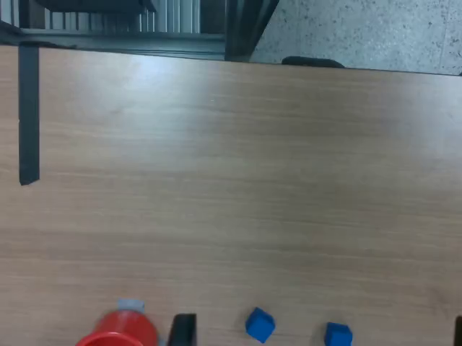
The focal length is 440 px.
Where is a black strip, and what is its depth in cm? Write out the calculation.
Pixel: (27, 115)
Endpoints: (28, 45), (28, 184)
Size in pixels = 184 − 45 = 139 px
True size ≈ 15.6 cm
Distance = focal length × true size / size in pixels = 440 × 15.6 / 139 = 49.4 cm
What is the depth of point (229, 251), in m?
0.534
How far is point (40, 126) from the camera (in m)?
0.509
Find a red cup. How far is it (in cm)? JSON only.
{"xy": [118, 333], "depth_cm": 46.9}
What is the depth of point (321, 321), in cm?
54.9
